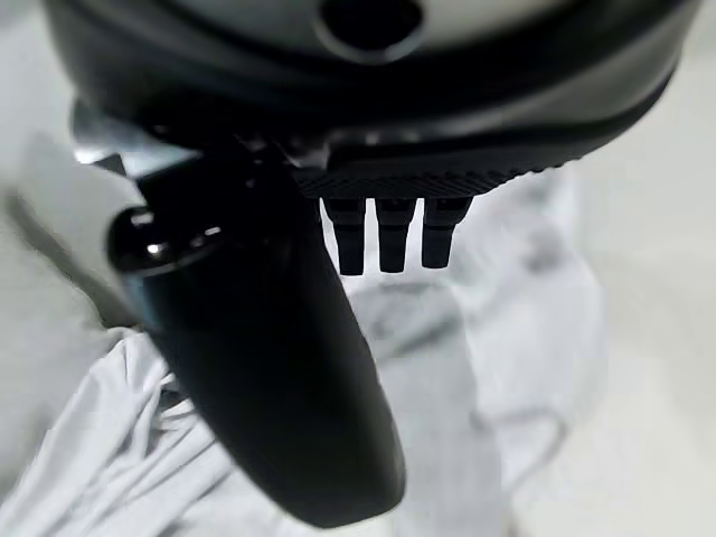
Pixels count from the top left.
How far is point [40, 398] located from point [634, 91], in cm? A rough figure will do. Leave out the unit.
Answer:
36
How far is point [171, 499] located from point [347, 361], in cm? A rough figure will do. Leave out the unit.
Answer:
20
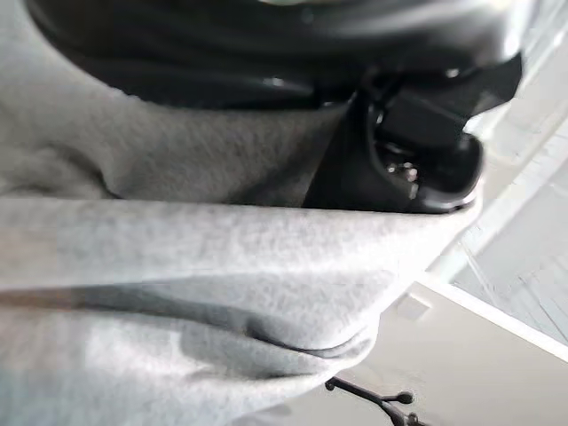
How far is point [201, 217] located from point [458, 128], in cm? A rough figure will do. Leave out the unit.
Answer:
6
How far is point [322, 138] located from point [239, 403], in cm? A rough figure will do. Leave out the unit.
Answer:
7
